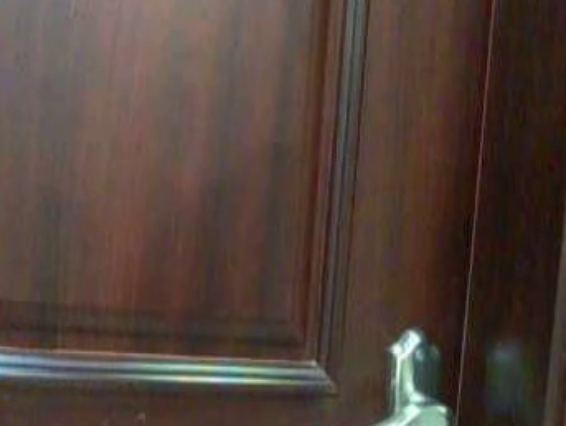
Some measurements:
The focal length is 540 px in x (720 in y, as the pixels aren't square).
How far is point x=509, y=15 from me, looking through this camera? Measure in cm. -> about 46.4 cm
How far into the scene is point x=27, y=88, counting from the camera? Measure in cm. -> about 38.0 cm
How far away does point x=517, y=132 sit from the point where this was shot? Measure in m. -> about 0.445 m
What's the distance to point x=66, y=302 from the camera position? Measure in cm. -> about 38.9 cm
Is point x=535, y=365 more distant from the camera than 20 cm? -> yes
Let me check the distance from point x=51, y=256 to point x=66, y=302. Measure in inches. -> about 1.1 in
